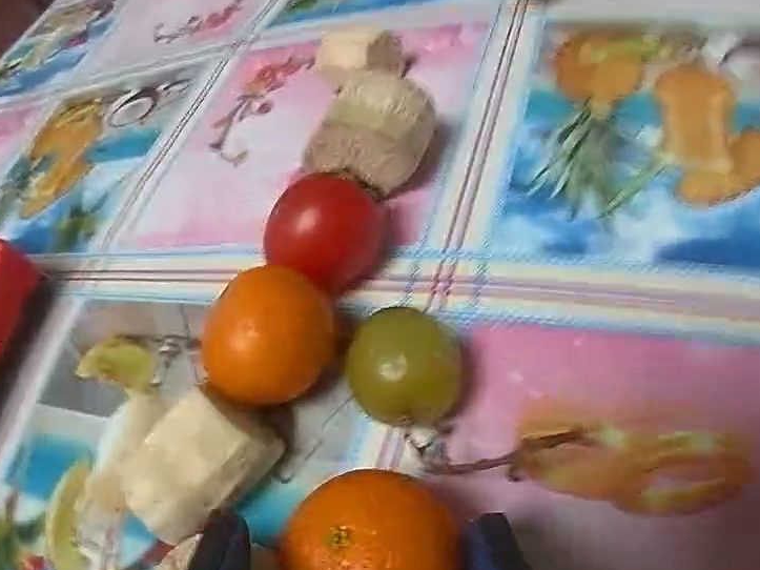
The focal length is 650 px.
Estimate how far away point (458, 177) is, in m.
0.188
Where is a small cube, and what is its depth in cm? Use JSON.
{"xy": [356, 55], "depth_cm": 21.1}
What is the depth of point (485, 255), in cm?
16.9
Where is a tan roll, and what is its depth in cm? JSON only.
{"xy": [372, 134], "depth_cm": 17.0}
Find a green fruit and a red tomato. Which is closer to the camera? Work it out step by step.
Green fruit: pixel (404, 365), depth ≈ 13.5 cm
Red tomato: pixel (325, 233), depth ≈ 16.1 cm
Comparison: 13.5 < 16.1
Closer to the camera: green fruit
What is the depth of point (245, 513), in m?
0.155
